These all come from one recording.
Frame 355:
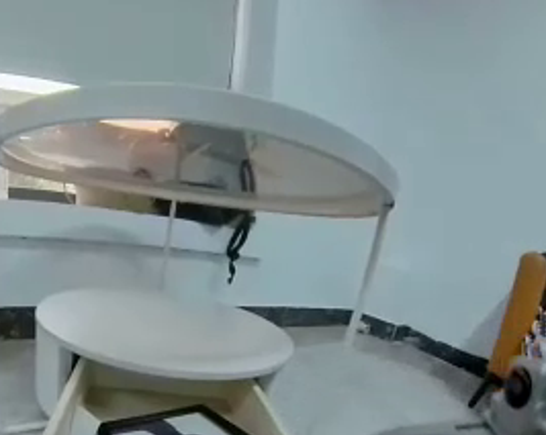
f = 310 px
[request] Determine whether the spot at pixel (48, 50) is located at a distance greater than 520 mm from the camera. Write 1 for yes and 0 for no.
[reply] 1
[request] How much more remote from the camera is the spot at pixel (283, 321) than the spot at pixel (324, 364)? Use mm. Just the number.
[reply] 388
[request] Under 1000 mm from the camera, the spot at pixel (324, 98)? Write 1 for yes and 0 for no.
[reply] 0
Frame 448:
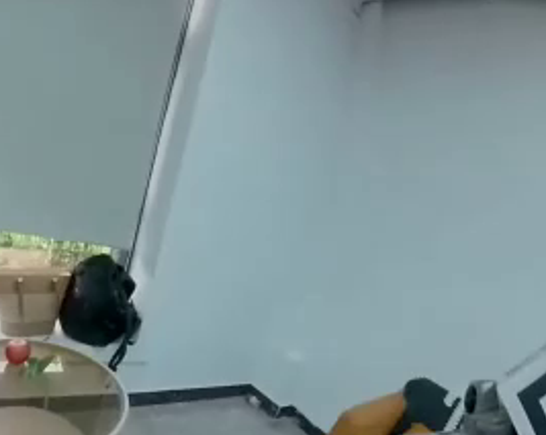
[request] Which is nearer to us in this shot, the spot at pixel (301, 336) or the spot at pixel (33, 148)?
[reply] spot at pixel (33, 148)
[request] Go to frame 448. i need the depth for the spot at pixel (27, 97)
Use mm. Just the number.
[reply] 1041
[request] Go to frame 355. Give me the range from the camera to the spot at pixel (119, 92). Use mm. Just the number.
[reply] 223
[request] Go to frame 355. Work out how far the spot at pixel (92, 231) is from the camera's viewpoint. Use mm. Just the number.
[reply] 768
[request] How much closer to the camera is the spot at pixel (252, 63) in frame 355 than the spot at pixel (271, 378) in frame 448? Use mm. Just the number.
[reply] 507
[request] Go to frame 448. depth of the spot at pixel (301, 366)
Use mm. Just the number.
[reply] 1918
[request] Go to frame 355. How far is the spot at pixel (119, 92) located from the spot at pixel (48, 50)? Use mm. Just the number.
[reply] 986
